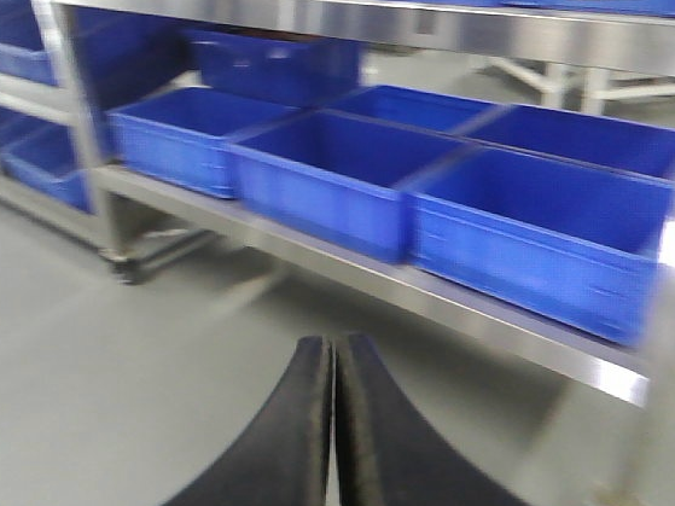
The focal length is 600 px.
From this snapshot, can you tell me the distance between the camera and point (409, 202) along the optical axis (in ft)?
3.606

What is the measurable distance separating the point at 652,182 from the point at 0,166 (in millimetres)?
2098

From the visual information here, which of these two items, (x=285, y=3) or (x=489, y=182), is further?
(x=489, y=182)

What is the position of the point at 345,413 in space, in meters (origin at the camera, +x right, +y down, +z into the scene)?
(0.001, 0.025, 0.094)

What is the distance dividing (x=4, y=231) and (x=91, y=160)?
2.435ft

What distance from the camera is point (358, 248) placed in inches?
47.31

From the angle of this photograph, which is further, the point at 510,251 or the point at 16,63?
the point at 16,63

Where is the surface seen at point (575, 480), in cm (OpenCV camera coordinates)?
(46.4, 44.3, 120.2)

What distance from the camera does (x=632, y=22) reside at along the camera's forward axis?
69.5 centimetres

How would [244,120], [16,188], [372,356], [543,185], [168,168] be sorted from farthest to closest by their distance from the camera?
[16,188] → [244,120] → [168,168] → [543,185] → [372,356]

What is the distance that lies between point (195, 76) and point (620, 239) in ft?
4.398

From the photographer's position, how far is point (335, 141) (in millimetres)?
1538

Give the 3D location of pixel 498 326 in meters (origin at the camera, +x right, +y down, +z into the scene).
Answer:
(0.268, 0.123, 1.012)

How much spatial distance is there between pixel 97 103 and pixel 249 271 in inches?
26.10

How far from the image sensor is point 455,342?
157.0 cm

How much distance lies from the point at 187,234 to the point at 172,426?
0.844m

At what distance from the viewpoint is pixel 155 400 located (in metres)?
1.418

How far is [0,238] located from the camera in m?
2.124

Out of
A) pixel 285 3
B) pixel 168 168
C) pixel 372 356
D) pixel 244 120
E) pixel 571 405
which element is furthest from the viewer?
pixel 244 120

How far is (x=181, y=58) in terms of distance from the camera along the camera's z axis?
1.860m

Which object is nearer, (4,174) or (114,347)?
(114,347)

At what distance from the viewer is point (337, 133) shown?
1.520 m

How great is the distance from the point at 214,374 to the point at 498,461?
2.253 ft
